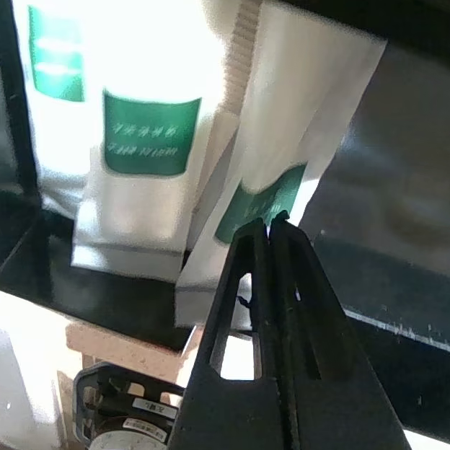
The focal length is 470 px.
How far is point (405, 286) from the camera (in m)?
0.19
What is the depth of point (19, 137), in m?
0.16
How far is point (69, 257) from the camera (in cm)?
18.9
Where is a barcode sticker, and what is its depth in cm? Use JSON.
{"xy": [163, 409], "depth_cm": 42.6}
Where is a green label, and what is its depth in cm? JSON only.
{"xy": [147, 127], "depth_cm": 12.8}
